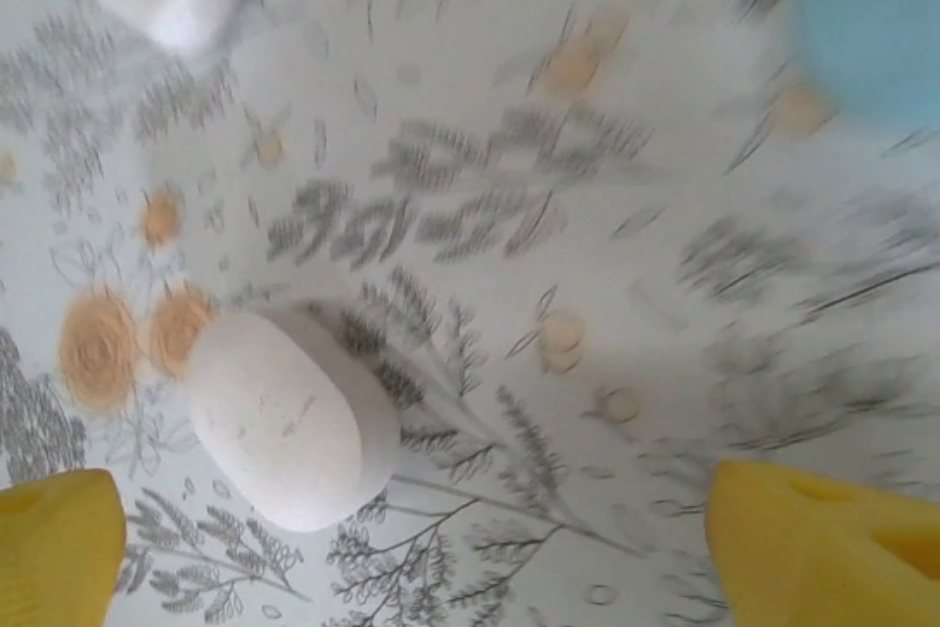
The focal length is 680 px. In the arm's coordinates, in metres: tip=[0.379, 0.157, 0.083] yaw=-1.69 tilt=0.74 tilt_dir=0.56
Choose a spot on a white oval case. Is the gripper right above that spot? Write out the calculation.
White oval case: pixel (298, 420)
Going straight down, the gripper lands at: (562, 431)
Offset right in the image ~ -0.054 m
Offset up in the image ~ 0.004 m
Image right, in the arm's axes = (cos(yaw), sin(yaw)) = (cos(-1.69), sin(-1.69)) = (-0.119, -0.993)
Image up, in the arm's axes = (-sin(yaw), cos(yaw)) = (0.993, -0.119)
Move = offset right * image right + offset up * image up = -0.054 * (-0.119, -0.993) + 0.004 * (0.993, -0.119) = (0.010, 0.053) m
New position = tip + move = (0.379, 0.157) + (0.010, 0.053) = (0.389, 0.210) m
Distance to move = sqrt(0.010**2 + 0.053**2) = 0.054 m
Lined up (within 0.02 m)? 0.054 >= 0.02, so no
